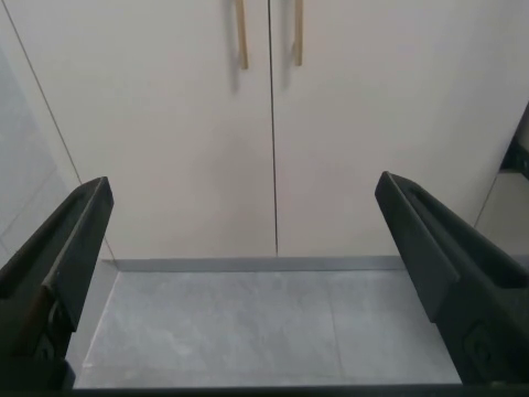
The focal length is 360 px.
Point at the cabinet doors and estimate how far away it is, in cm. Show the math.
Location: (198, 132)
Opposite edges: (61, 131), (272, 124)
Span in pixels = sqrt((272 - 61)^2 + (131 - 124)^2) = 211 px
True span: about 39.8 cm
Distance = focal length * true span / span in pixels = 360 * 39.8 / 211 = 67.9 cm
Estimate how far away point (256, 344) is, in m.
0.81
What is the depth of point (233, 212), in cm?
78.8
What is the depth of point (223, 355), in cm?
79.5
